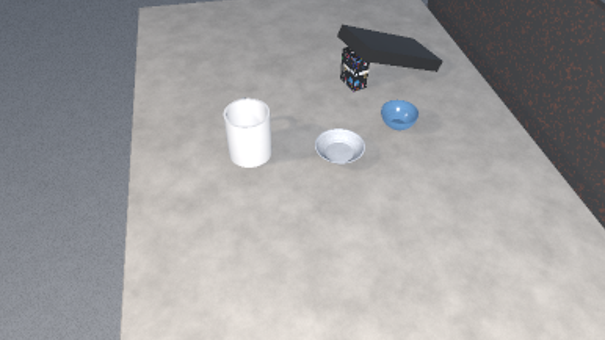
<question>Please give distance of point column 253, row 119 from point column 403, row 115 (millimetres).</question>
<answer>337</answer>
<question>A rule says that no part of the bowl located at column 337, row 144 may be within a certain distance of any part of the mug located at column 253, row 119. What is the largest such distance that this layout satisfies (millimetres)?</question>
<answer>88</answer>
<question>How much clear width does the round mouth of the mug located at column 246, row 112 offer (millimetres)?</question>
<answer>79</answer>
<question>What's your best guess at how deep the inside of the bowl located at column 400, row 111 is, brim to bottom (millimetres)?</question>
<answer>37</answer>
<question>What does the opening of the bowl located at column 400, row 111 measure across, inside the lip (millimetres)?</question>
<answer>79</answer>
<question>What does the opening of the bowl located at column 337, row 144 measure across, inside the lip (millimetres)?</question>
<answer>97</answer>
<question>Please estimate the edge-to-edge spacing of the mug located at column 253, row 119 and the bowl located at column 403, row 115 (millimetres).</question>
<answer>244</answer>
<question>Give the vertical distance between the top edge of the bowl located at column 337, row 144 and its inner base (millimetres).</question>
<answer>20</answer>
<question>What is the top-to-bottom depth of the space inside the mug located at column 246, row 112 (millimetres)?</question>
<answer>102</answer>
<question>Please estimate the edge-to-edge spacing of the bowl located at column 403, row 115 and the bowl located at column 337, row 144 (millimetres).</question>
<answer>71</answer>
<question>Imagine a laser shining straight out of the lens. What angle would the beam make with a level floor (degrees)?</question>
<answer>47</answer>
